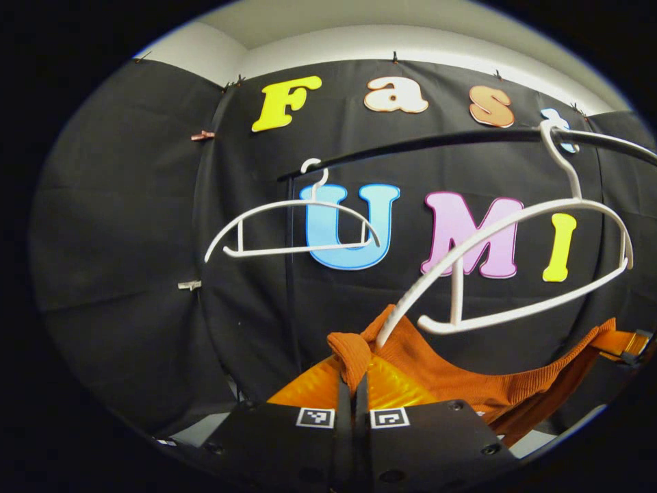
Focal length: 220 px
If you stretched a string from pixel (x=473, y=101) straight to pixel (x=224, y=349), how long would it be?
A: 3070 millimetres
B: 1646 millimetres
B
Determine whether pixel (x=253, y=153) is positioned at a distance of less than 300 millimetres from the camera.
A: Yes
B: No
B
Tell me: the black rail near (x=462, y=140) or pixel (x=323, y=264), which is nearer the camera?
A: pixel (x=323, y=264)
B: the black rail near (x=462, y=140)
B
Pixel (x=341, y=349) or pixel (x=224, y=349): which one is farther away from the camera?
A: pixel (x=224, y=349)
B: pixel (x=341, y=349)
A
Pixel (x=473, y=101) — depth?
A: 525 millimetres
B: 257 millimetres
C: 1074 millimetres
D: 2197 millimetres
A
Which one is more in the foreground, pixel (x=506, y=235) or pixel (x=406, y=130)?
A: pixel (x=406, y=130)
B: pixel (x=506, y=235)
B
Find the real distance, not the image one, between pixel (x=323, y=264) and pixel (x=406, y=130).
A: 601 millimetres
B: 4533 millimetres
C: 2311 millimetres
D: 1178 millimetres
A
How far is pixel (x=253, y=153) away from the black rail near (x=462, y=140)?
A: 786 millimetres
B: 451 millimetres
A
